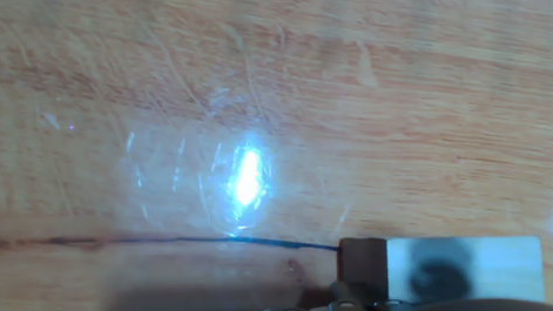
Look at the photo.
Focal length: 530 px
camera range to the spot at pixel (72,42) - 9.8 in.
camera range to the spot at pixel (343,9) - 10.7 in.
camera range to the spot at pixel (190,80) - 10.0 in.
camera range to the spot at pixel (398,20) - 10.8 in.
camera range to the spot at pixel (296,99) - 10.2 in.
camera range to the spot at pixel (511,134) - 10.8 in.
